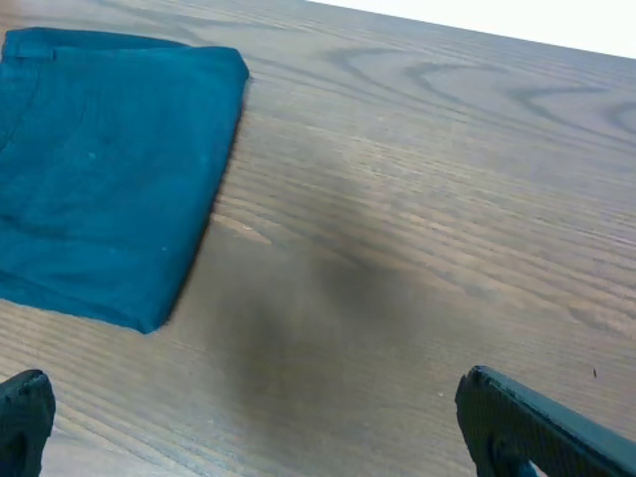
To bring the tool in line with the navy garment located at (x=49, y=213), nudge it left.
The navy garment located at (x=49, y=213) appears at a camera distance of 0.335 metres.
